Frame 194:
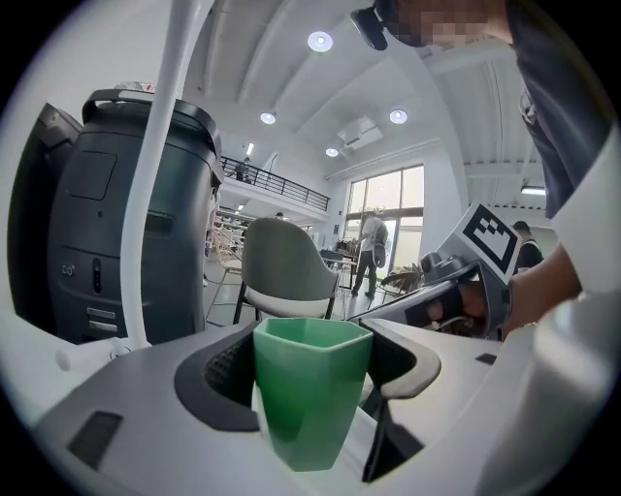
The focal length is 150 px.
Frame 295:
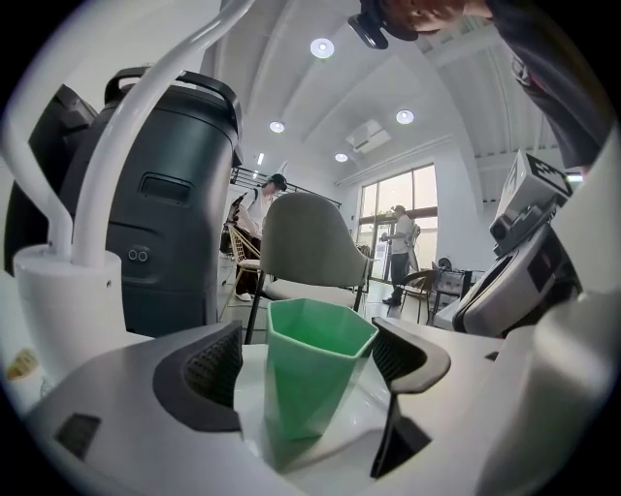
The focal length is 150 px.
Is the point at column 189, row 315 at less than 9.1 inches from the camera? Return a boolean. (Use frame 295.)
false

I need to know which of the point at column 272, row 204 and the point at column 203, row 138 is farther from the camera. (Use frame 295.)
That would be the point at column 272, row 204.

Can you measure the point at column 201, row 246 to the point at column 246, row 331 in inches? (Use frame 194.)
Somewhere around 20 inches.

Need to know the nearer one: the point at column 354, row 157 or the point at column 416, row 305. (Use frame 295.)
The point at column 416, row 305, it seems.

